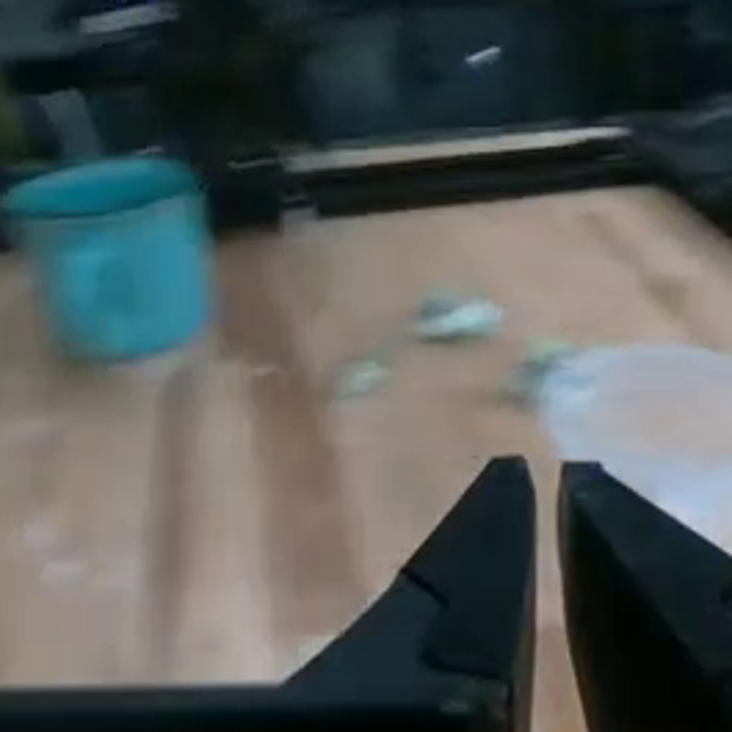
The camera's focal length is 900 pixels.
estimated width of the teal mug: 9.9 centimeters
